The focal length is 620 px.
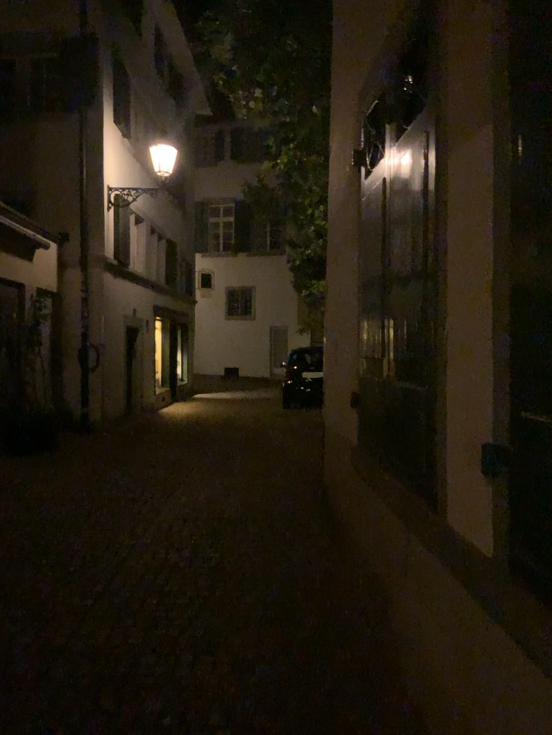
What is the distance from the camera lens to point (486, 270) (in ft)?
6.38

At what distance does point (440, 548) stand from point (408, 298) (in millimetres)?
1066

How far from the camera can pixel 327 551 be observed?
14.8ft

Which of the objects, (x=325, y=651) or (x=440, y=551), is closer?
(x=440, y=551)

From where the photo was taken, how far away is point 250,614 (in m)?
3.49

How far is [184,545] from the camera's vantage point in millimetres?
4695

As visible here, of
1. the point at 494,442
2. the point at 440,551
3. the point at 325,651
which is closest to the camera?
the point at 494,442

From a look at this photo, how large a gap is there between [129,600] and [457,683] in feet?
7.37

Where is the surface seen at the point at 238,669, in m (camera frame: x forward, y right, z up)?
(2.91, -0.17, -1.46)

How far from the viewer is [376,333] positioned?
3.32 meters

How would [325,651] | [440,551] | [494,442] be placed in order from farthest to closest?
[325,651] > [440,551] > [494,442]

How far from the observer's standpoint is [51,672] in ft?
9.52

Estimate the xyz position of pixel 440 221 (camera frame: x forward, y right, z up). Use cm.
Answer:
(231, 62, 52)

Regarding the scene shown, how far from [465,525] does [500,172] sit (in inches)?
45.1

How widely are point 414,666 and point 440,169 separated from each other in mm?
2000

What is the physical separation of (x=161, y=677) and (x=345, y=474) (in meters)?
2.03

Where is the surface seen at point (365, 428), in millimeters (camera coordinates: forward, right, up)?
(3543, 519, -394)

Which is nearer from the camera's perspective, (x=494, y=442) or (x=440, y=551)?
(x=494, y=442)

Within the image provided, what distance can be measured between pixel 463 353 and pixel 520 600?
0.84 m

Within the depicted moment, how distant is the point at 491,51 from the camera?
1.82 metres

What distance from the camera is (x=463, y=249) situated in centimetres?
210

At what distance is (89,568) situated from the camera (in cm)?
419
